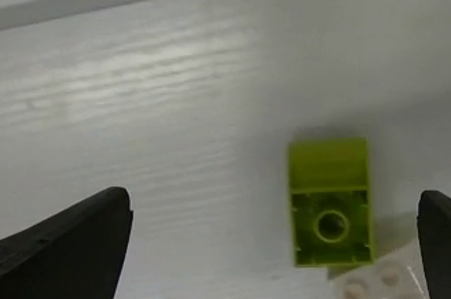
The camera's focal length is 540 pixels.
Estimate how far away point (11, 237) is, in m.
0.10
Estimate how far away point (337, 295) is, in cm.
21.6
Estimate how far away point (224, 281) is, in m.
0.24
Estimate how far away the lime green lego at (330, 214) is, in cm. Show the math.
Actual size ≈ 4.9 cm
Edges: (326, 140), (334, 264)
Size in pixels = √((334 - 326)² + (264 - 140)²) = 124 px
Distance = focal length × actual size / size in pixels = 540 × 4.9 / 124 = 21.3 cm
